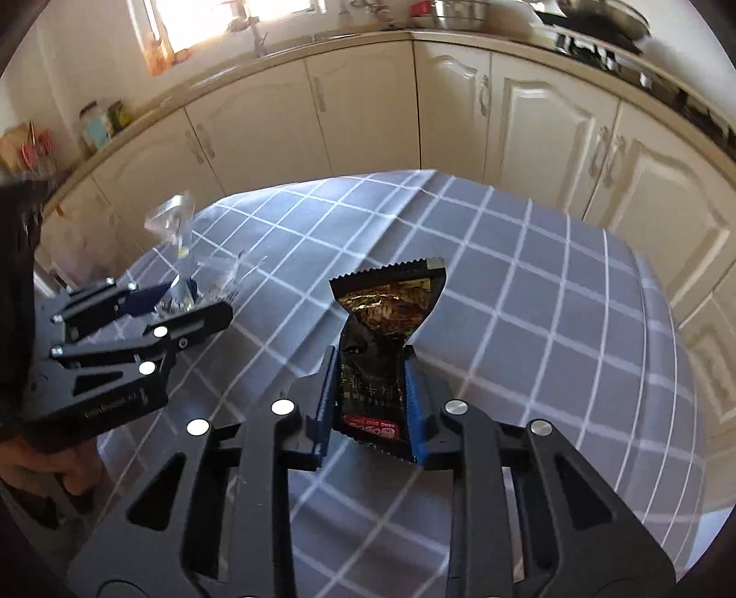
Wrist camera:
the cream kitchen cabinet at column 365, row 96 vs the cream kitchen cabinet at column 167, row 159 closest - the cream kitchen cabinet at column 167, row 159
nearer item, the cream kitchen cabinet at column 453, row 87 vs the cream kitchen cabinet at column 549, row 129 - the cream kitchen cabinet at column 549, row 129
